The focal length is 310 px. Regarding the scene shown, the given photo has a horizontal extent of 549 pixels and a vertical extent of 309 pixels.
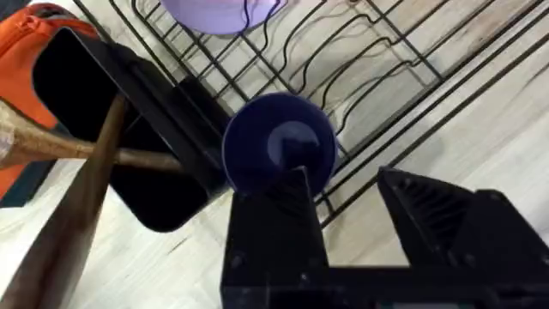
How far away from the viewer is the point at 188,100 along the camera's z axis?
285 mm

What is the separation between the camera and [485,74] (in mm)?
298

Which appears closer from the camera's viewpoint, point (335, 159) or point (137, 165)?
point (335, 159)

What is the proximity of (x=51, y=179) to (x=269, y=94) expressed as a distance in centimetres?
30.5

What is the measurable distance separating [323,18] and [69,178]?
330mm

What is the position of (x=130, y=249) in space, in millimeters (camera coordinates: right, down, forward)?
(-159, 103, 351)

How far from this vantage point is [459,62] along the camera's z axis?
0.30 metres

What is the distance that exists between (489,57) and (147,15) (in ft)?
1.09

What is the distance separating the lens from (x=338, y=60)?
1.030 feet

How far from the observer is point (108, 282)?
35.6cm

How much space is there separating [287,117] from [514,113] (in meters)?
0.22

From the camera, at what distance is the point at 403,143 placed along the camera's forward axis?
1.019ft

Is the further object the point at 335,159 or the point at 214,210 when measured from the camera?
the point at 214,210

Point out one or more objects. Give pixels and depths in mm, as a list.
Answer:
- rack (377,51): 309 mm

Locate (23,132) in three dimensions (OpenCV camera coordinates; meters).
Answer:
(-0.144, -0.015, 0.181)

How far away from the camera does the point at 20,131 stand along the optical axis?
18.0 cm

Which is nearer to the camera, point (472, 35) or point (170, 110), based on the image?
point (170, 110)

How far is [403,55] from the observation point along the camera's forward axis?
305mm
